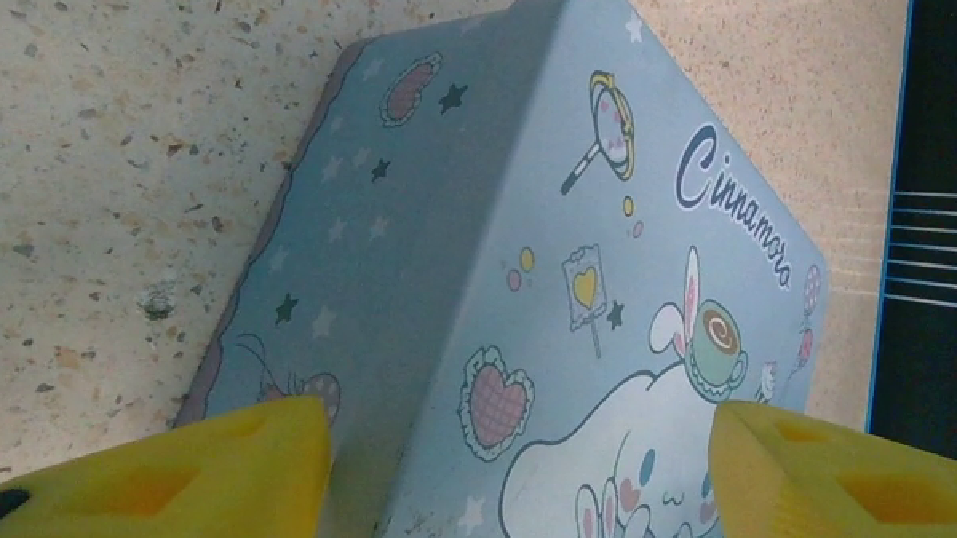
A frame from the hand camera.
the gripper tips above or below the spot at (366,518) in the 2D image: above
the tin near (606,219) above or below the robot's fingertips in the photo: above
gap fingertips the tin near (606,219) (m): 0.04
